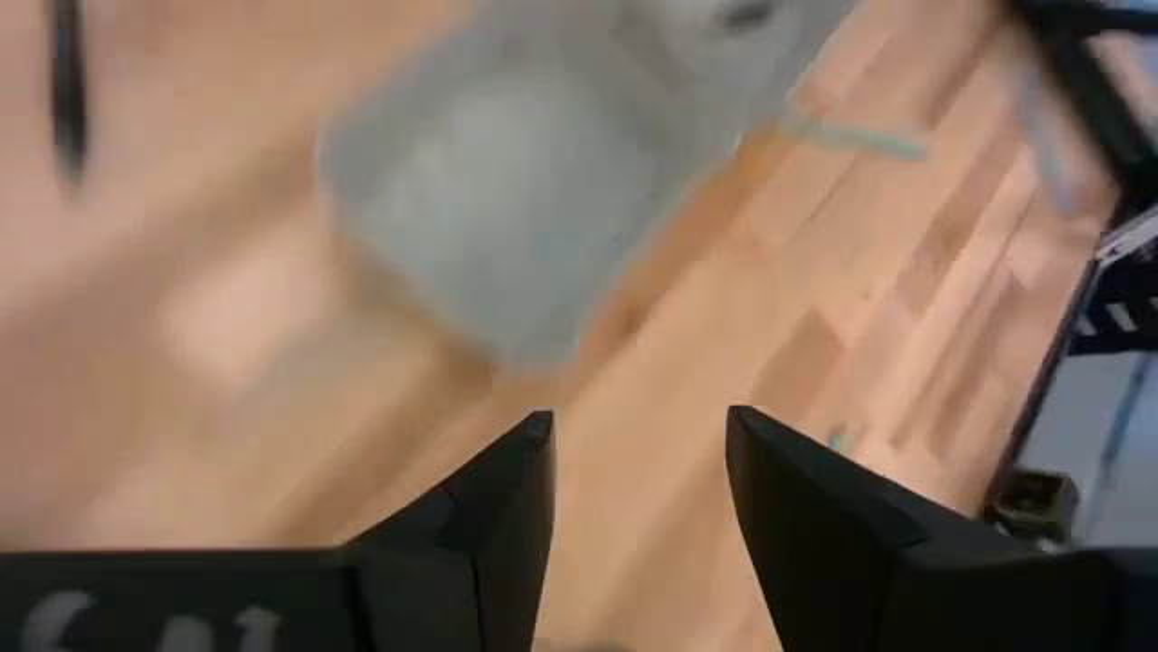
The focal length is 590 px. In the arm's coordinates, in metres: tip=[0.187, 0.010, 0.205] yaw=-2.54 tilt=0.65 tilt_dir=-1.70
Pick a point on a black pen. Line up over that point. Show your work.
Black pen: at (69, 102)
Where the gripper would land: (415, 416)
Gap right in the image ≈ -0.151 m
Gap up in the image ≈ 0.137 m
Image right, in the arm's axes = (cos(yaw), sin(yaw)) = (cos(-2.54), sin(-2.54)) = (-0.824, -0.566)
Image up, in the arm's axes = (-sin(yaw), cos(yaw)) = (0.566, -0.824)
Move = gap right × image right + gap up × image up = -0.151 × (-0.824, -0.566) + 0.137 × (0.566, -0.824) = (0.202, -0.027) m
New position = tip + move = (0.187, 0.010) + (0.202, -0.027) = (0.389, -0.017) m
Distance to move = √(0.202² + (-0.027)²) = 0.204 m
Already lined up (within 0.02 m)? 0.204 ≥ 0.02, so no
